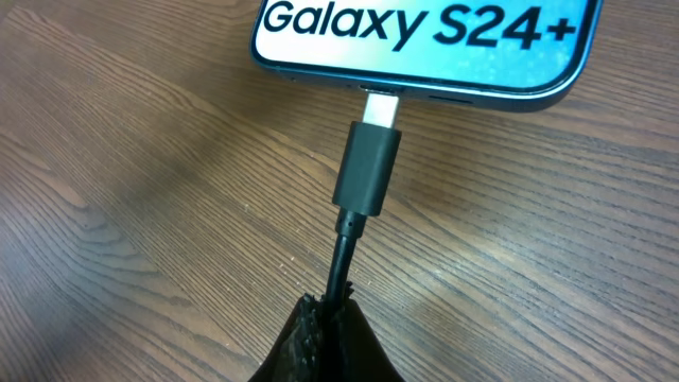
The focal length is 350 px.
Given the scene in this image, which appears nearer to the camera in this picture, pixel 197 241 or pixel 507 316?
pixel 507 316

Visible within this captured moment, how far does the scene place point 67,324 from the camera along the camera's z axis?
32.9 cm

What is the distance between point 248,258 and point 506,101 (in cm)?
25.5

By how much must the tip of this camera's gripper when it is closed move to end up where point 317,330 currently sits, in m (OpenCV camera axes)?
(-0.004, -0.005, -0.022)

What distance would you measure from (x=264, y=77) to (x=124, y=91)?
0.646ft

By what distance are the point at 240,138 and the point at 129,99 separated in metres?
0.179

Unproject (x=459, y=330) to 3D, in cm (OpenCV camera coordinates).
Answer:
(8.0, 9.1, 22.1)

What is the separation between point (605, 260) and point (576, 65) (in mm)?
200

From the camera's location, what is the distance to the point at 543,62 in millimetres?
63

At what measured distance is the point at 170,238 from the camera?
0.321 m

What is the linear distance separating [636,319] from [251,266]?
25.7cm

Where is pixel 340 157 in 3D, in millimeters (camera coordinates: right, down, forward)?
(3, -27, 288)

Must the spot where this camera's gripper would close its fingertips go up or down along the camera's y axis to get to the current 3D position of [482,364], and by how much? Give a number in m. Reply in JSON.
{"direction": "down", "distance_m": 0.073}

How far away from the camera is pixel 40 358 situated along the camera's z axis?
32.7 cm

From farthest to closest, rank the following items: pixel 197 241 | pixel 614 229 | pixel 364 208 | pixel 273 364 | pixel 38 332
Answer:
pixel 38 332 → pixel 197 241 → pixel 614 229 → pixel 364 208 → pixel 273 364

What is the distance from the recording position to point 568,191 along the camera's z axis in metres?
0.226

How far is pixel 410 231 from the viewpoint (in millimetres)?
251

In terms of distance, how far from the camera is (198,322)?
0.931 ft

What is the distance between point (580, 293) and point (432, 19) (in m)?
0.209

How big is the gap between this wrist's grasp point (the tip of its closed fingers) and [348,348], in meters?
0.030

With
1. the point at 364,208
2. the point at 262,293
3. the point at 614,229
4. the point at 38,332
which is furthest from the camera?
the point at 38,332

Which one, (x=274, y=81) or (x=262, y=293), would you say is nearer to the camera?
(x=262, y=293)

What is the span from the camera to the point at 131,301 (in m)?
0.313

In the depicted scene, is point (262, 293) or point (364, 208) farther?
point (262, 293)

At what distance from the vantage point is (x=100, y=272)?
0.336 meters

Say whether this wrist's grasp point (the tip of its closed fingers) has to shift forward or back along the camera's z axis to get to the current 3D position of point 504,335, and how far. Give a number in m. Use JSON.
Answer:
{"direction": "forward", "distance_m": 0.118}

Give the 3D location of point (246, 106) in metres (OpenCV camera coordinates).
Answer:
(-0.089, -0.082, 0.341)
